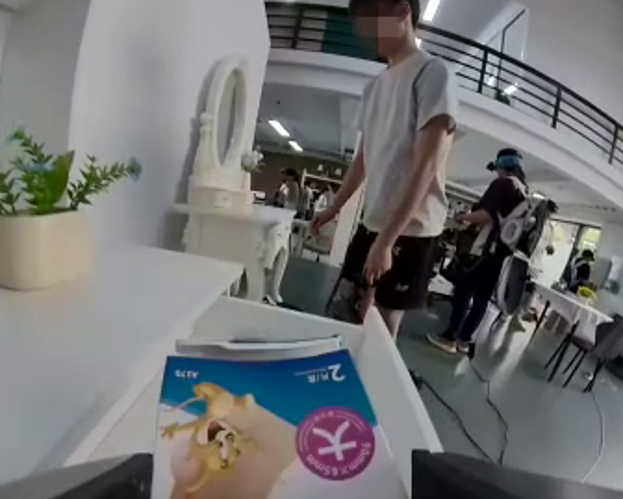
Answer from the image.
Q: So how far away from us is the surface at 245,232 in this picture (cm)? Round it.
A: Approximately 120cm
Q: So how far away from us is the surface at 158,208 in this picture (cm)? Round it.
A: Approximately 113cm
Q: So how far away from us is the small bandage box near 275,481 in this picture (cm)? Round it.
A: Approximately 7cm
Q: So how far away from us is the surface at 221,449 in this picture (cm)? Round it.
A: Approximately 8cm
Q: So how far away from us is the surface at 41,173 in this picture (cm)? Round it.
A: Approximately 23cm
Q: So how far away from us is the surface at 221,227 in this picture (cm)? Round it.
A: Approximately 120cm
